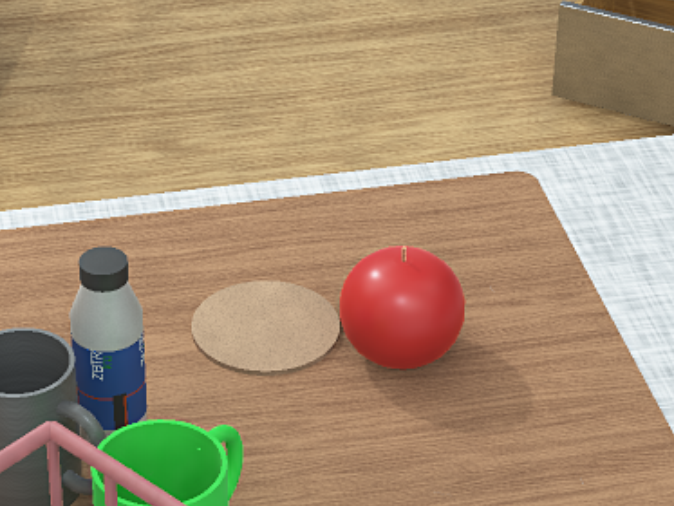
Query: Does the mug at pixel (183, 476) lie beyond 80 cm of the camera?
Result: Yep
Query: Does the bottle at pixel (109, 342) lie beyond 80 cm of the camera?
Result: Yep
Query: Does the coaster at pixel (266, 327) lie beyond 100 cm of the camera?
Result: Yep
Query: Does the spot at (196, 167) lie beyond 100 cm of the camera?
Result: Yep
